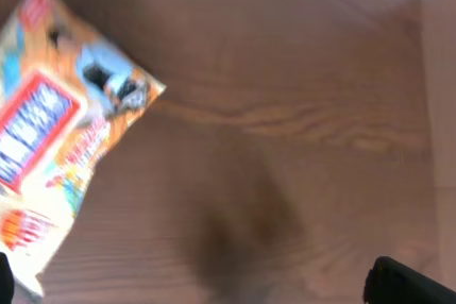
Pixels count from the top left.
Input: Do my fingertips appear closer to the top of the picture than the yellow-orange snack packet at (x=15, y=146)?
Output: No.
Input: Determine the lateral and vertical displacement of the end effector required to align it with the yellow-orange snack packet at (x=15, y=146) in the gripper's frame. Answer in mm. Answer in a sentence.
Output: The in-plane displacement from the gripper axis to the yellow-orange snack packet at (x=15, y=146) amounts to 131mm to the left and 31mm down.
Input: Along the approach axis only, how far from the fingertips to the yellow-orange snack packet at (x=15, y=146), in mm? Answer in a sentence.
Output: In the gripper's forward direction, the gap from the tips to the yellow-orange snack packet at (x=15, y=146) measures 154mm.
